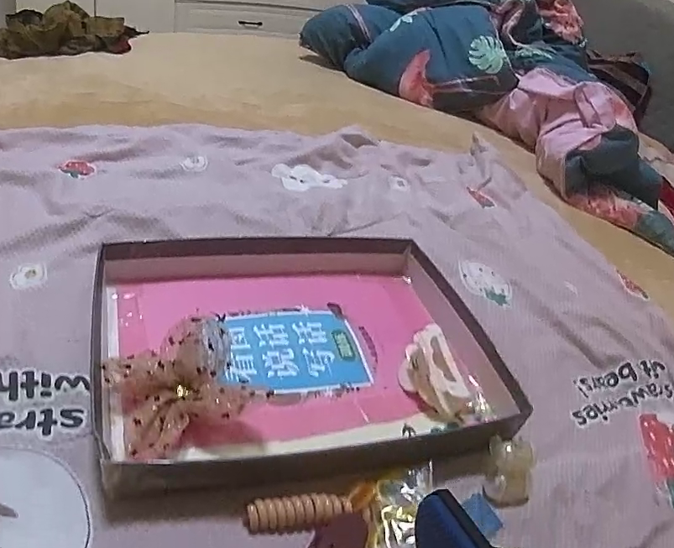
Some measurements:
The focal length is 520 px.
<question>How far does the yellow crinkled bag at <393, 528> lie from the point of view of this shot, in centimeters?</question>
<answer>28.2</answer>
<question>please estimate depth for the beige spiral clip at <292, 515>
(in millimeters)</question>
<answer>274</answer>
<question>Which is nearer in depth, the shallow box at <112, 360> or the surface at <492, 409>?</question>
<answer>shallow box at <112, 360></answer>
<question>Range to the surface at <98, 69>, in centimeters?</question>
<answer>105.9</answer>
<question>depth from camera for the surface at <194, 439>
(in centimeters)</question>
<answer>31.0</answer>
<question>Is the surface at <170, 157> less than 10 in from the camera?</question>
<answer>no</answer>
